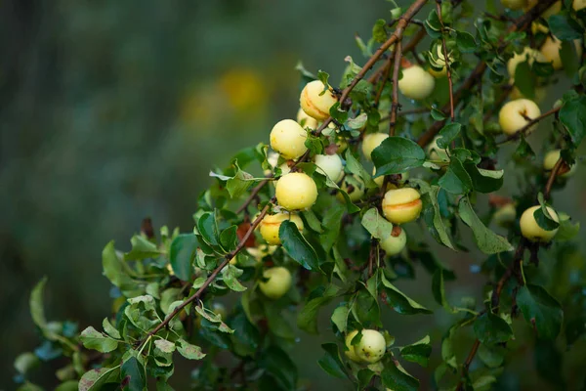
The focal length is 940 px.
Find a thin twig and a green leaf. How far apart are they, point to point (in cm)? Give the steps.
Thin twig: at (395, 89), depth ≈ 89.4 cm
Green leaf: at (435, 217), depth ≈ 85.6 cm
Gap in the image plane ≈ 12.4 cm
Depth gap = 89.4 − 85.6 = 3.8 cm
Straight-line distance = √(gap in the image plane² + depth gap²) = √(12.4² + 3.8²) = 13.0 cm
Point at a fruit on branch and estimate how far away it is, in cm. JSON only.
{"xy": [518, 115], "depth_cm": 99.3}
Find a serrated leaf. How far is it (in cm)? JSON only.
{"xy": [481, 231], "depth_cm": 86.5}
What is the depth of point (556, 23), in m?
0.94
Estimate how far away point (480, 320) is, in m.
0.93
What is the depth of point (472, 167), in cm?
84.3
